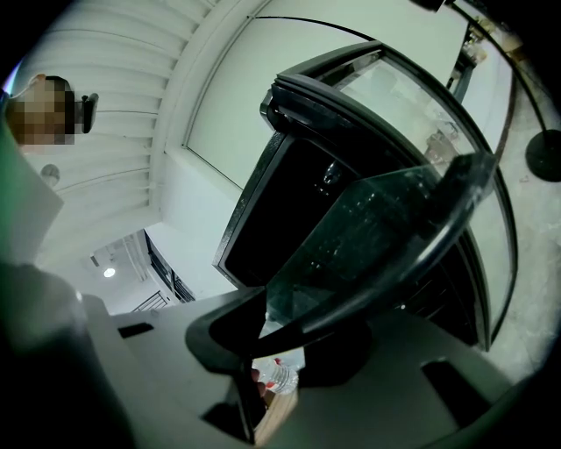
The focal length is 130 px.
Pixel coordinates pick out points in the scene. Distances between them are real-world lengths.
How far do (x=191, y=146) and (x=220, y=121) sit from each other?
0.524 meters

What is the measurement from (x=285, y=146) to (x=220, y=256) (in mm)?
265

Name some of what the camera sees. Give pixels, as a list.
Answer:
- pane (386, 229)

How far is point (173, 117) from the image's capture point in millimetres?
987

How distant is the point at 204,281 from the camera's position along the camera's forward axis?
172.5cm

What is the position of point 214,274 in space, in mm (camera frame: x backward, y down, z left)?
(-1531, 693, 837)

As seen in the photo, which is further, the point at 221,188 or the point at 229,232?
the point at 221,188

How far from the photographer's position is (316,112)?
0.108 m

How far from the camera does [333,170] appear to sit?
0.608 ft

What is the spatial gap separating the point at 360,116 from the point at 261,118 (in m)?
1.111

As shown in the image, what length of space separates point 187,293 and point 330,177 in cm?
456.7

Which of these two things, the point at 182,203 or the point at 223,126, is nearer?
the point at 223,126

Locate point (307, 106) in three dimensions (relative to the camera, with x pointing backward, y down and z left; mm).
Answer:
(-107, -115, -28)

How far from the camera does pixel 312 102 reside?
9.7 centimetres

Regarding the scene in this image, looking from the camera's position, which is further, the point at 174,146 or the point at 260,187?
the point at 174,146

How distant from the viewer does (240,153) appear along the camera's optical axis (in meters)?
1.065

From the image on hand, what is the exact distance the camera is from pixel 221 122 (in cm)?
102.6

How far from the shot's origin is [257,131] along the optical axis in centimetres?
94.6
